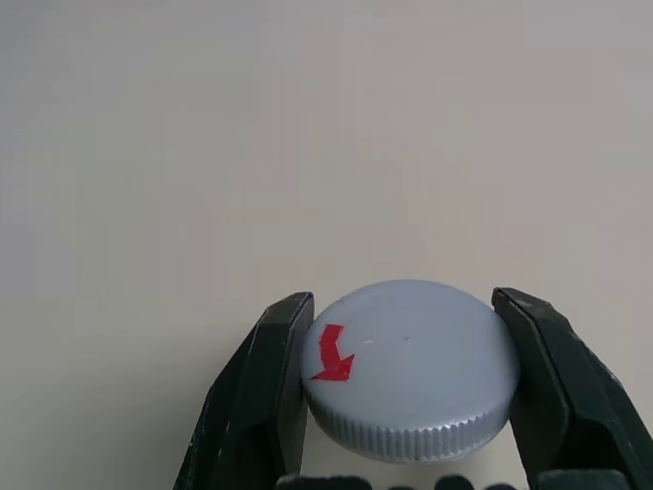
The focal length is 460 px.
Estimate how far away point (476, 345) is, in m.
0.10
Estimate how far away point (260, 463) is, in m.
0.08
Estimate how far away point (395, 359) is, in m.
0.10
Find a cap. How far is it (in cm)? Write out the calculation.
Location: (408, 366)
Endpoints: (302, 371), (518, 371)
Size in the image = 518 - 302 = 216 px
Real size ~ 4.6 cm
Distance from the camera = focal length * real size / size in the image = 460 * 4.6 / 216 = 9.8 cm
